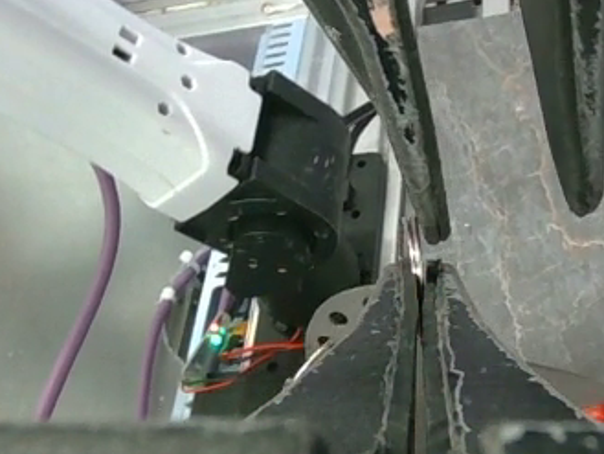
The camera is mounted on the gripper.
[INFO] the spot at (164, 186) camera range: 36.8 centimeters.
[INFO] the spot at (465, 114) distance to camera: 52.7 centimeters.
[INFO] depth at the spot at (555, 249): 44.8 centimeters.
